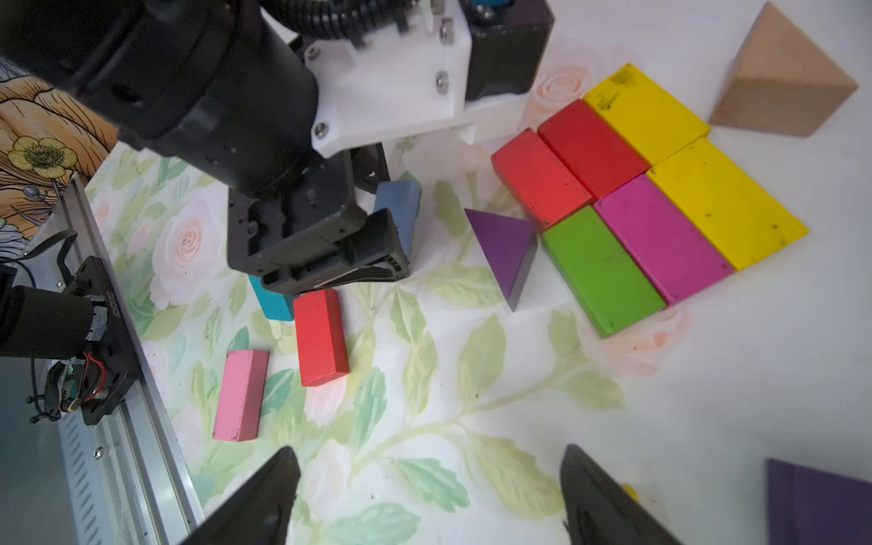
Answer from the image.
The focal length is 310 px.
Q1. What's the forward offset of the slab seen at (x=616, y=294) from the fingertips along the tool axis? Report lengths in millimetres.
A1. 69 millimetres.

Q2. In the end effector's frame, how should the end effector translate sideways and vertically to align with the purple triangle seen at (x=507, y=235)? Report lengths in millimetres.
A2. It's 40 millimetres to the right and 37 millimetres up.

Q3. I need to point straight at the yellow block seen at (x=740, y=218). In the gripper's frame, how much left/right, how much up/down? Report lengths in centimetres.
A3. To line the gripper up with the yellow block seen at (x=740, y=218) in its own frame, it should move 14 centimetres to the right and 5 centimetres up.

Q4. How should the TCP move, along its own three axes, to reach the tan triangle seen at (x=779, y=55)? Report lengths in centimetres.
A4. Using the gripper's own axes, the move from the fingertips to the tan triangle seen at (x=779, y=55) is 15 centimetres to the right, 11 centimetres up and 10 centimetres forward.

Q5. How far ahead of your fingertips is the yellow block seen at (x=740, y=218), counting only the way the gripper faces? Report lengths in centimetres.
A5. Approx. 7 centimetres.

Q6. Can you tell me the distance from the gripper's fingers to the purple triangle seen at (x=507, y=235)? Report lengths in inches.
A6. Looks like 4 inches.

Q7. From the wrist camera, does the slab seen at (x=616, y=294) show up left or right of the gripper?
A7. Should be right.

